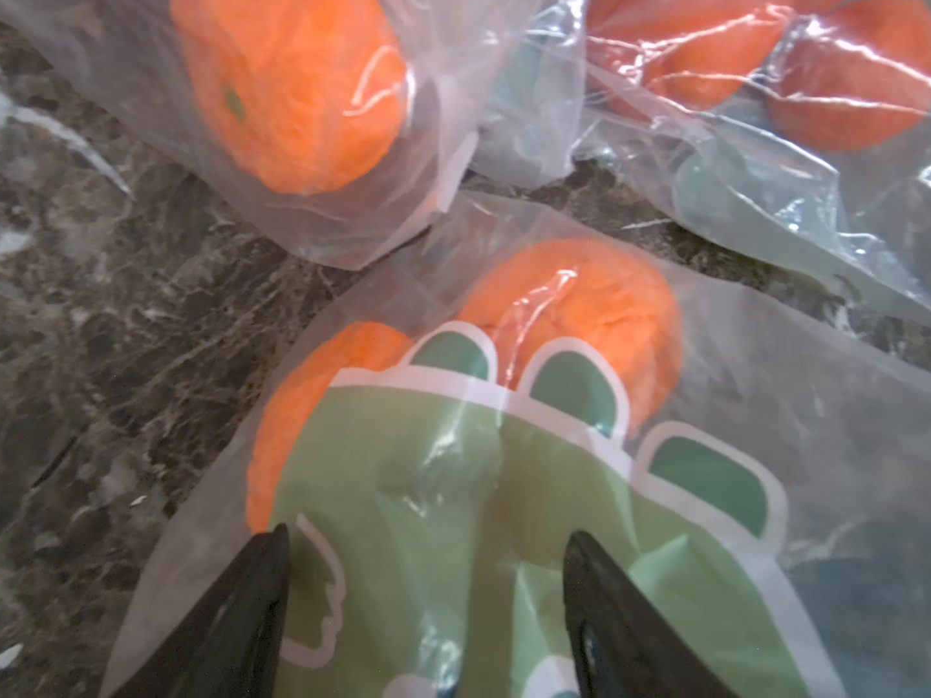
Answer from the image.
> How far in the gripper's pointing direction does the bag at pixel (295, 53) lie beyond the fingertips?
Around 62 millimeters to go.
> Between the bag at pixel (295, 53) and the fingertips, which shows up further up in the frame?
The bag at pixel (295, 53) is further up in the frame.
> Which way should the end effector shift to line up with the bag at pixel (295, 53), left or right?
Going by the photo, left.
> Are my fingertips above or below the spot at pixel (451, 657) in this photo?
In the photo, the fingertips are above the spot at pixel (451, 657).
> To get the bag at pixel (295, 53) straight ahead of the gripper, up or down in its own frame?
You'd move up.
